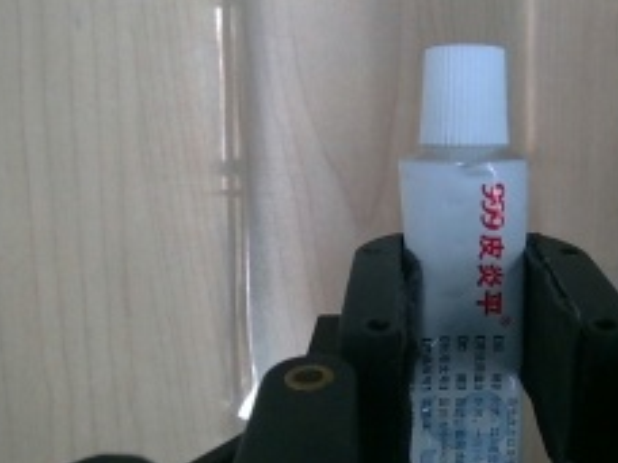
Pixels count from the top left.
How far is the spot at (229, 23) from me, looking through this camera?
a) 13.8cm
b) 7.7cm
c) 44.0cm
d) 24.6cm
a) 13.8cm
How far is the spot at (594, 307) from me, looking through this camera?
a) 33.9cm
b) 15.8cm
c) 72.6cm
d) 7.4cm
d) 7.4cm
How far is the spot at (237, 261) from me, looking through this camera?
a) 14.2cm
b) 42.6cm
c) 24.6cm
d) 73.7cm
a) 14.2cm
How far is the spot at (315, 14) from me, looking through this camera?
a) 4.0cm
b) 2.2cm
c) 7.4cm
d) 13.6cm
d) 13.6cm
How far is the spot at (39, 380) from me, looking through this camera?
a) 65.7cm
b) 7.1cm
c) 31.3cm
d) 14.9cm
d) 14.9cm
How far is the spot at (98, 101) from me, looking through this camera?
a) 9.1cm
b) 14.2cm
b) 14.2cm
